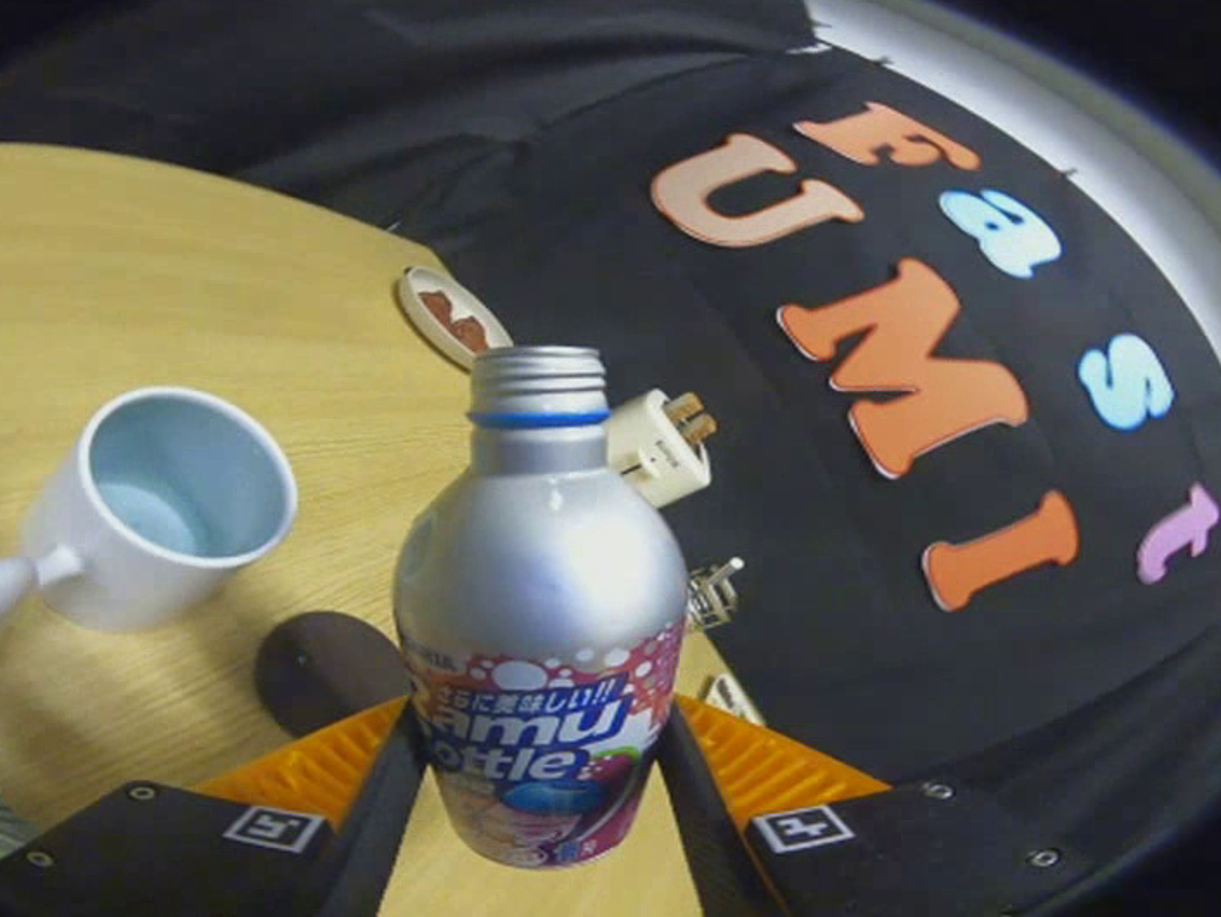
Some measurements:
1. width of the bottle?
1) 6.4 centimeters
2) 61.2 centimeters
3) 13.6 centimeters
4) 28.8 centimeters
1)
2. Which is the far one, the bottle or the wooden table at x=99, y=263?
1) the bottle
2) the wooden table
2)
